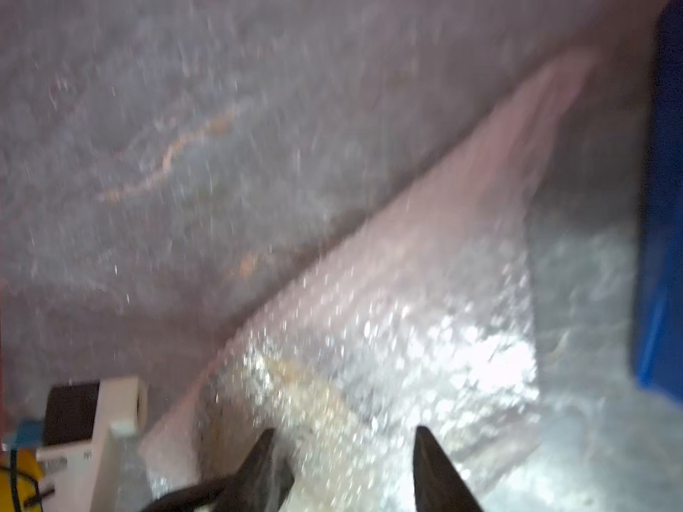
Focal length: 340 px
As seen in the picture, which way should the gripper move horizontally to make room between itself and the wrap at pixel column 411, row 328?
left

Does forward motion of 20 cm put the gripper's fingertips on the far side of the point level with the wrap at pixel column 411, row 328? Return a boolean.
true

